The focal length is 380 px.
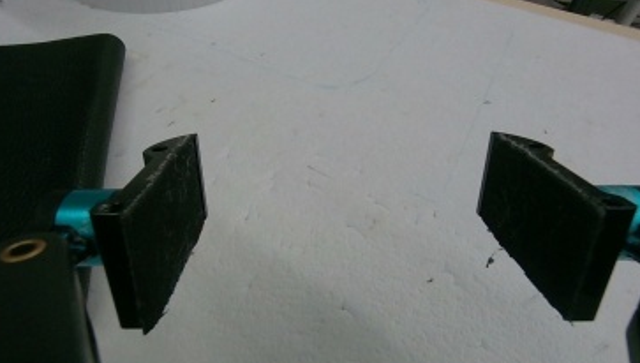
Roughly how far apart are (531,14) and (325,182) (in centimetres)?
26.2

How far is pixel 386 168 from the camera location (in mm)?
200

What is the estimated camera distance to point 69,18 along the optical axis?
285 millimetres

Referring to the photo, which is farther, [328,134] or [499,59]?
[499,59]

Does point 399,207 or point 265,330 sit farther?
point 399,207

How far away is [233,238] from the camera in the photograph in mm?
167

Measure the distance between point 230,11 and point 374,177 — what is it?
202 millimetres

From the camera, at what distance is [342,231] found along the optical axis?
17.3 centimetres

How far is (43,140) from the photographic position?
0.572 feet

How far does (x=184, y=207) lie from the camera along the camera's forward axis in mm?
98

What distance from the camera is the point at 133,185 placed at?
8.1cm

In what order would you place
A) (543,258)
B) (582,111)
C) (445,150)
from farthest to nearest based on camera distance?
1. (582,111)
2. (445,150)
3. (543,258)

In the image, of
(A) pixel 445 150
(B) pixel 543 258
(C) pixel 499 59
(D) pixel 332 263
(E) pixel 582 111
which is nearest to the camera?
(B) pixel 543 258

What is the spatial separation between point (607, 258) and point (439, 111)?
0.556ft

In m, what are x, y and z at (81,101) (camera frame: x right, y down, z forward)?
(-0.123, -0.041, 0.193)

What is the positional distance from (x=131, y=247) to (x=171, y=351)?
0.08 m

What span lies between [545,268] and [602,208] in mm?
21

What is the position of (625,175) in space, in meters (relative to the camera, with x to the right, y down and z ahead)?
(0.164, -0.003, 0.208)

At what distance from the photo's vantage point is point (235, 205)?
0.586 ft

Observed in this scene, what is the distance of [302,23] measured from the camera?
0.30 metres

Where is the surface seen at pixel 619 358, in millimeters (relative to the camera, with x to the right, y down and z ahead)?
(110, 65, 143)

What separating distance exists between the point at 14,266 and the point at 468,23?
1.107ft
